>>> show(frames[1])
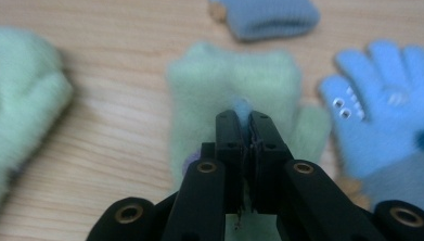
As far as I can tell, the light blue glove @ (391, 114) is 12.1 cm from the camera.
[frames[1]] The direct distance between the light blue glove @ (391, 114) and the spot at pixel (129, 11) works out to 18.5 cm.
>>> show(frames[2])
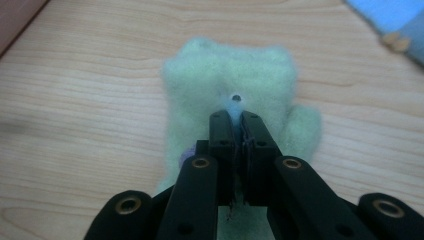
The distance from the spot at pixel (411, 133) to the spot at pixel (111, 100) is 20.6 cm.
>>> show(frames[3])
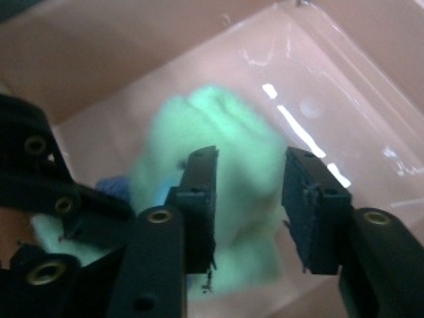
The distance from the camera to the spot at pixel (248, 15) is 20.8 cm.
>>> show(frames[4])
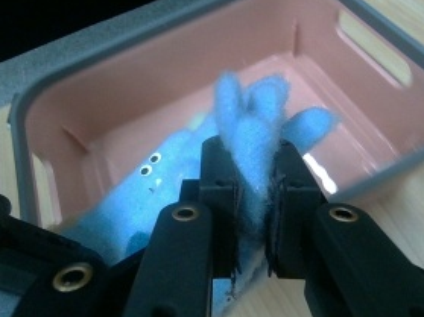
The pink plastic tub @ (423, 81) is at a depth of 21.0 cm.
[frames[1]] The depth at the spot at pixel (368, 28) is 16.4 cm.
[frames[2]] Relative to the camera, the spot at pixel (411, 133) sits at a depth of 13.7 cm.
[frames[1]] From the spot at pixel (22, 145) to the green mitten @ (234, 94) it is 10.9 cm.
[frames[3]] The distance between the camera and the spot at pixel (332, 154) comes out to 17.1 cm.
